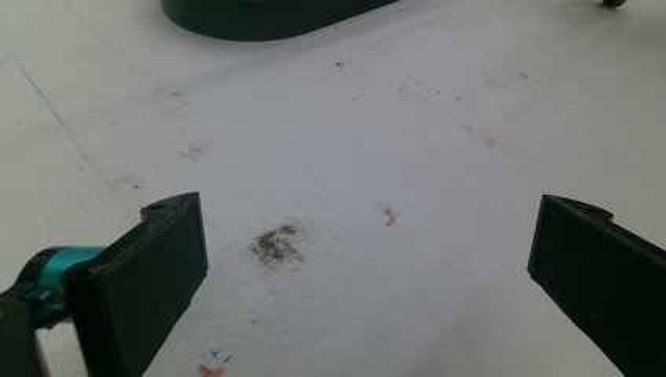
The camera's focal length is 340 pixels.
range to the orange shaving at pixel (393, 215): 169 millimeters
